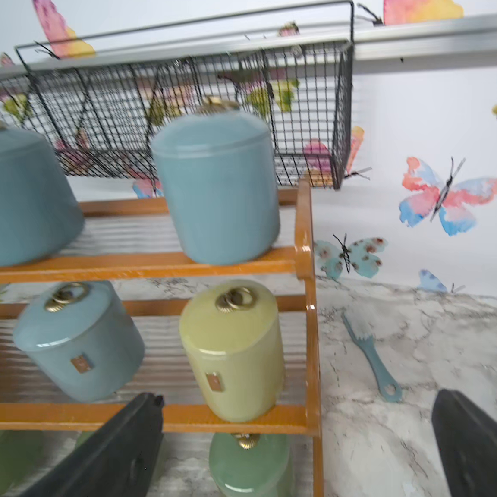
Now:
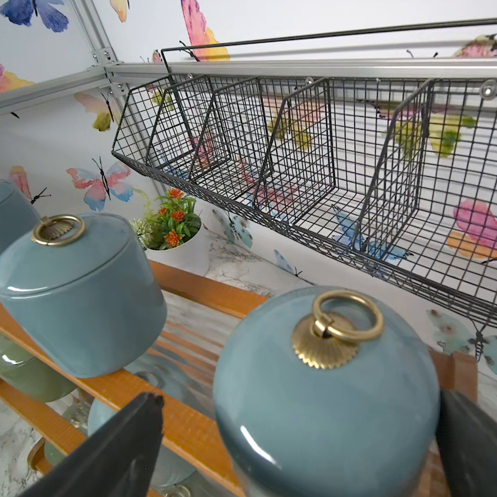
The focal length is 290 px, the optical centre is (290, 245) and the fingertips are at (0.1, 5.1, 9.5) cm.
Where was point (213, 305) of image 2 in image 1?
[127, 212]
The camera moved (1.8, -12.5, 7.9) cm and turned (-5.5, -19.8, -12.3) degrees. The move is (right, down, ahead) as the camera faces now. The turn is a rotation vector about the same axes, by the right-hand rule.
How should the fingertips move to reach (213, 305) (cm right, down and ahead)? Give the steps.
Same point in image 1: (127, 212)
Lens distortion: small
Without the rotation = (127, 212) rotated by (5.5, 19.8, 12.3) degrees = (251, 168)
Disparity in y = 168 - 305 = -137 px
Pixels from centre = 168 - 245 = -77 px
Depth = (focal length * move down - pixels from centre * move ahead) / disparity = (290 * (-12.5) - (-77) * 7.9) / (-137) = (-3625 - (-608.3)) / (-137) = -3016.7 / (-137) = 22.0 cm
Right of the camera: about -5.8 cm
Down from the camera: about 4.2 cm
Offset = (right, down, depth) - fingertips = (-5.8, 4.2, 22.0) - (0.1, 5.1, 9.5) = (-5.9, -0.9, 12.5) cm
Is that point where the fingertips would close? no
